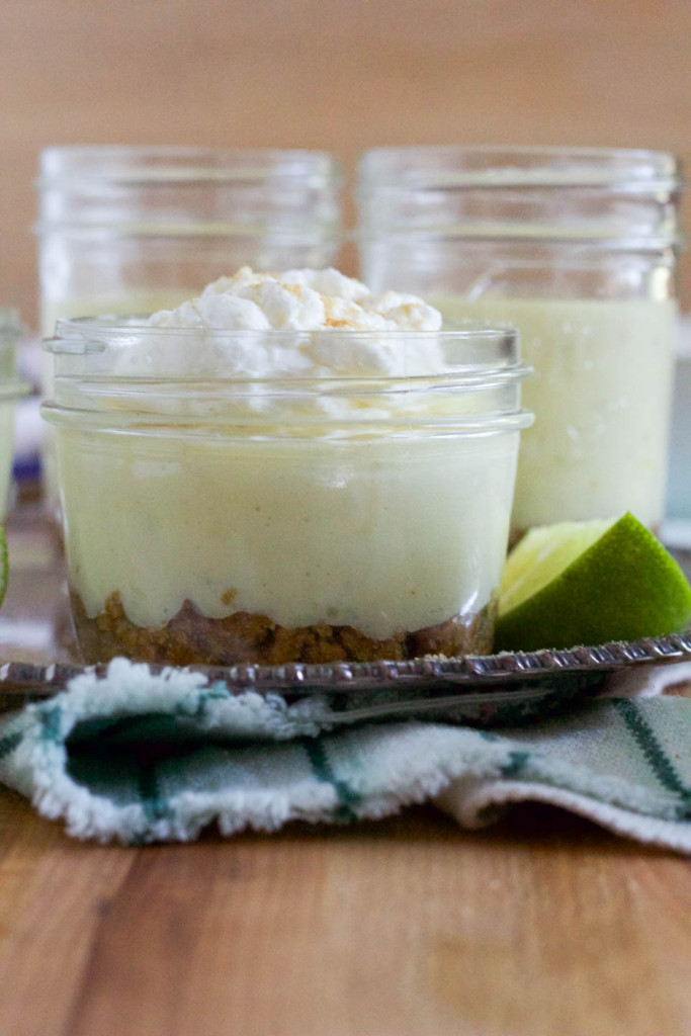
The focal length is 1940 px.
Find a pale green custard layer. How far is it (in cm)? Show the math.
Position in the image: (286, 526)
Edge pixels: (66, 517), (507, 532)
Span in the image = sqrt((507 - 66)**2 + (532 - 517)**2) = 441 px
Physical span ~ 6.7 cm
Distance from the camera = focal length * physical span / span in the image = 1940 * 6.7 / 441 = 29.5 cm
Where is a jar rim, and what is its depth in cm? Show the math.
Position in the image: (122, 333)
Edge pixels: (44, 345), (520, 357)
Span in the image = sqrt((520 - 44)**2 + (357 - 345)**2) = 476 px
Physical span ~ 7.3 cm
Distance from the camera = focal length * physical span / span in the image = 1940 * 7.3 / 476 = 29.8 cm
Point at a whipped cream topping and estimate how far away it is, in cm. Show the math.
Position in the image: (305, 322)
Edge pixels: (127, 344), (438, 326)
Span in the image = sqrt((438 - 127)**2 + (344 - 326)**2) = 312 px
Physical span ~ 4.7 cm
Distance from the camera = focal length * physical span / span in the image = 1940 * 4.7 / 312 = 29.2 cm
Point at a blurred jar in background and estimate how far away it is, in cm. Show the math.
Position in the image: (556, 296)
Edge pixels: (463, 147), (662, 517)
Span in the image = sqrt((662 - 463)**2 + (517 - 147)**2) = 420 px
Physical span ~ 8.4 cm
Distance from the camera = focal length * physical span / span in the image = 1940 * 8.4 / 420 = 38.8 cm
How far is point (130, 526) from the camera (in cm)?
29.8
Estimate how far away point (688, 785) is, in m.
0.269
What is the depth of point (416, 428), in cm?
29.4
